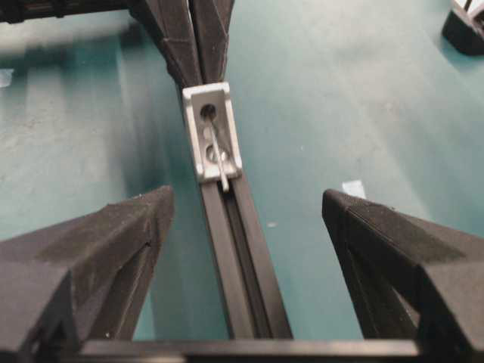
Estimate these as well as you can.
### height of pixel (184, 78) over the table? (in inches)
Around 2.5 in

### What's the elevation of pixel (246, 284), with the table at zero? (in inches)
Around 1.3 in

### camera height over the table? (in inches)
Around 7.5 in

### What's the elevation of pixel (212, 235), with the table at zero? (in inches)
Around 1.4 in

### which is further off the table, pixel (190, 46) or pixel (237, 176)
Pixel (190, 46)

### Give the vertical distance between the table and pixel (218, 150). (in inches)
Around 1.6 in

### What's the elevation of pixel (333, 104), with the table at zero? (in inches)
Around 0.0 in

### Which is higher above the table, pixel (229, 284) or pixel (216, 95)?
Pixel (216, 95)

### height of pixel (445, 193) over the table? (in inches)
Around 0.0 in

